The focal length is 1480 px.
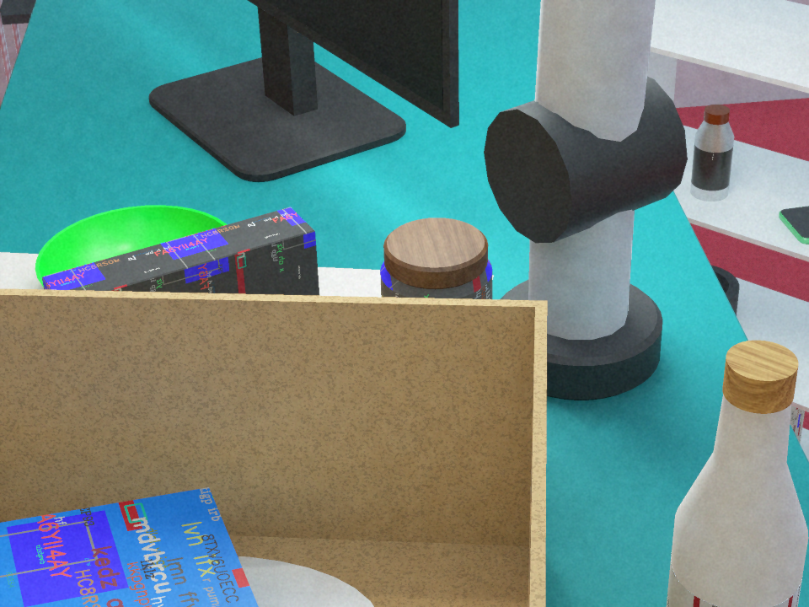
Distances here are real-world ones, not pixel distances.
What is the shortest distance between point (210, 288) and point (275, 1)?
38.5cm

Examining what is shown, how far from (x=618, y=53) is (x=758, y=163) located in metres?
1.077

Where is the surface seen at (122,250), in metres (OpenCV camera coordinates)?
(-0.219, -0.041, 1.152)

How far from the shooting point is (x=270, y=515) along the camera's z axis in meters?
0.869

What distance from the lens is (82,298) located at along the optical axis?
0.796m

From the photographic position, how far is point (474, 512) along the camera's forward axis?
85.5 centimetres

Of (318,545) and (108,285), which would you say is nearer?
(318,545)

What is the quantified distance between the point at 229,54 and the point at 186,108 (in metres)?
0.148

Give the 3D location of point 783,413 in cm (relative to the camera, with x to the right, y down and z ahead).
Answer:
(16.0, 4.7, 62.6)

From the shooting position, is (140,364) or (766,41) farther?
(766,41)

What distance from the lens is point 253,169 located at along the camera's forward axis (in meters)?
1.260

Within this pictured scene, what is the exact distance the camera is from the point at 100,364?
819 millimetres

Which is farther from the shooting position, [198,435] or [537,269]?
[537,269]

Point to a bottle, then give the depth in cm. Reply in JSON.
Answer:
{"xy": [744, 495], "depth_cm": 64.3}

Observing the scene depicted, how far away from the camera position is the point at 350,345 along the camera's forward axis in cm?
79.8

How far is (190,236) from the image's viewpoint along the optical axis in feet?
3.297

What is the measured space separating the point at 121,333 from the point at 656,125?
1.171 ft

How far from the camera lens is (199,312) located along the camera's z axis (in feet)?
2.607
